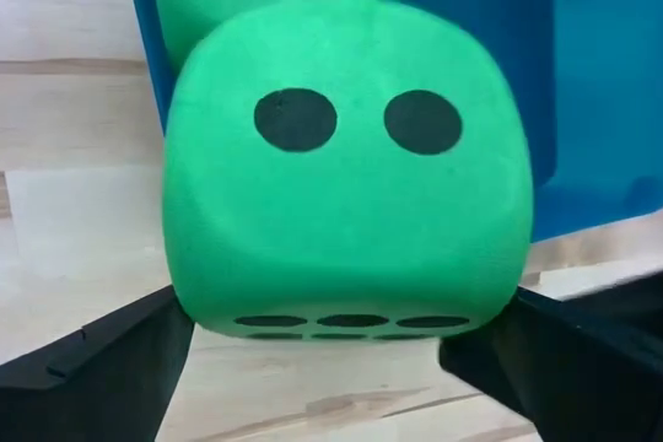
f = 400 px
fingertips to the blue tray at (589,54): 238 mm
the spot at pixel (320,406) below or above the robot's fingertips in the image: below
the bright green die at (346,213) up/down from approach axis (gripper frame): 35 mm up
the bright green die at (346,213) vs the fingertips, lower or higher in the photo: higher
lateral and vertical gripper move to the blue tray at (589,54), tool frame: 160 mm right, 71 mm up
